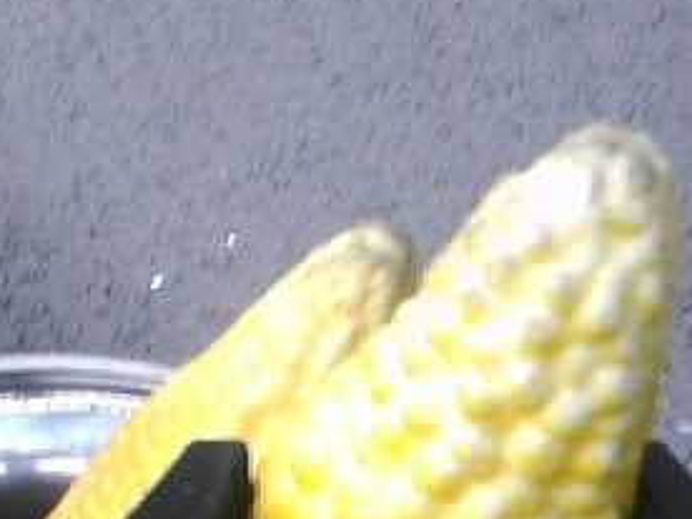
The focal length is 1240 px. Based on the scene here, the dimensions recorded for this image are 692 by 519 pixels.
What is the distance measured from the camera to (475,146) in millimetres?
412

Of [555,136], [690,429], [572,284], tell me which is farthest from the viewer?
[555,136]

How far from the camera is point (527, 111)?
1.362 ft

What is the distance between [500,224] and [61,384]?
14.1 centimetres

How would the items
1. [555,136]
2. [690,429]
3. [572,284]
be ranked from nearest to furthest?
[572,284] → [690,429] → [555,136]

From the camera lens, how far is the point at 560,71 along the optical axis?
42.2cm

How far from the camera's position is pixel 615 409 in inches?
3.71

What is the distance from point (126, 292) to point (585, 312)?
332mm

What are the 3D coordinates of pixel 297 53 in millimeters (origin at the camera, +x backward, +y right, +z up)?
(-465, -18, 77)

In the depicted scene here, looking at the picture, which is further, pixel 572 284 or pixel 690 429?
pixel 690 429

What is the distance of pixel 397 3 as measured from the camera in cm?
46.7

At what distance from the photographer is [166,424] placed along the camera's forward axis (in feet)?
0.50

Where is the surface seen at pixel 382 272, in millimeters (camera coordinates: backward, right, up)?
(-151, 4, -2)

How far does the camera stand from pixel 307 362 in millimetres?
147

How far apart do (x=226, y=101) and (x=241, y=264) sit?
0.08 m

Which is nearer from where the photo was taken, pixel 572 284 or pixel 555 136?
pixel 572 284

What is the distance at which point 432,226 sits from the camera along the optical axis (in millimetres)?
396

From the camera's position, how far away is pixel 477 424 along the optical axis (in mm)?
94

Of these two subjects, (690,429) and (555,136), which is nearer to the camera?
(690,429)

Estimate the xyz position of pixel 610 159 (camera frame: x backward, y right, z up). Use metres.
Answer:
(-0.096, 0.021, 0.008)

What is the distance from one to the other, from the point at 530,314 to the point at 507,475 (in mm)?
12

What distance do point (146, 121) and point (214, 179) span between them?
0.149 feet

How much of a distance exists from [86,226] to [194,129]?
5.3 cm
